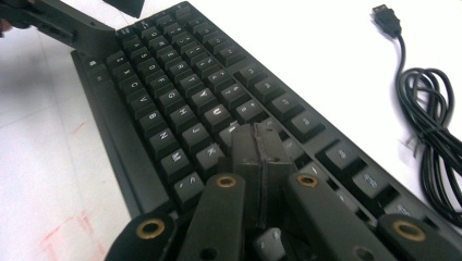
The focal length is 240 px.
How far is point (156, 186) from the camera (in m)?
0.133
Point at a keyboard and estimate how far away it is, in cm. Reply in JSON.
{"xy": [182, 87], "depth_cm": 17.3}
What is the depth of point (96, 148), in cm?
17.4
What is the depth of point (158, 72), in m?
0.185
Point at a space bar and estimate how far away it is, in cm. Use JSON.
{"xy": [149, 193], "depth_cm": 13.1}
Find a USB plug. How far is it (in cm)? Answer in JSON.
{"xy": [386, 19], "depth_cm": 22.2}
